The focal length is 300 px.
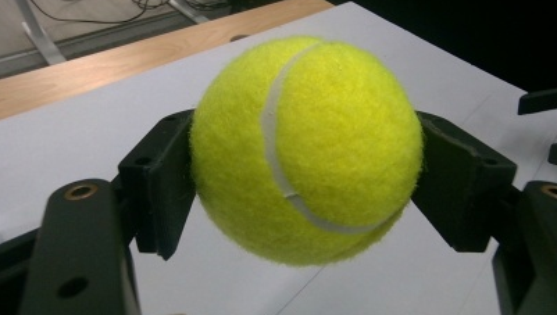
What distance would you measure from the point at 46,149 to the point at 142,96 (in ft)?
0.34

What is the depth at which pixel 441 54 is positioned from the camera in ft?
1.61

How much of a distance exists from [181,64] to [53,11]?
1.87 meters

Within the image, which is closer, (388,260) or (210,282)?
(210,282)

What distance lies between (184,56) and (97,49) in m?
1.42

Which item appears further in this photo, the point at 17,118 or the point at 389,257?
the point at 17,118

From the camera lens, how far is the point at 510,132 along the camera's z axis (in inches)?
15.02

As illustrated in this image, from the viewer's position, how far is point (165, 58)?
42.3 cm

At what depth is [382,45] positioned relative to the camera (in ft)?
1.60

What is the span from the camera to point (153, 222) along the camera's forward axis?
7.7cm

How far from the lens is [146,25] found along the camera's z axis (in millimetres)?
1753

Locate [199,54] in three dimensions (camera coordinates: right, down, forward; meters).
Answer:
(-0.105, -0.137, 0.402)

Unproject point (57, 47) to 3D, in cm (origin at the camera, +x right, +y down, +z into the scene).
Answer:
(-109.6, -54.5, 149.0)

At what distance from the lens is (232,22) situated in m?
0.51

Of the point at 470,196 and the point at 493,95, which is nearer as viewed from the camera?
the point at 470,196

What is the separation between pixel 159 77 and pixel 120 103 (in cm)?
6.0

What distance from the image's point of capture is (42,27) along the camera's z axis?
158.6cm
